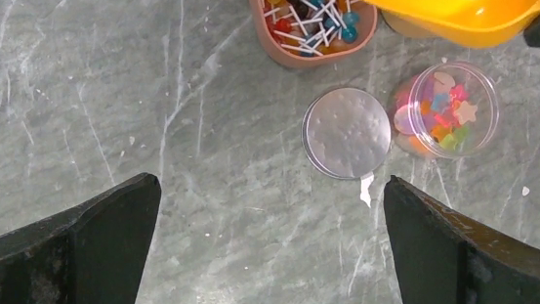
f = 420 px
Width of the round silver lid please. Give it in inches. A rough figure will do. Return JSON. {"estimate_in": 3}
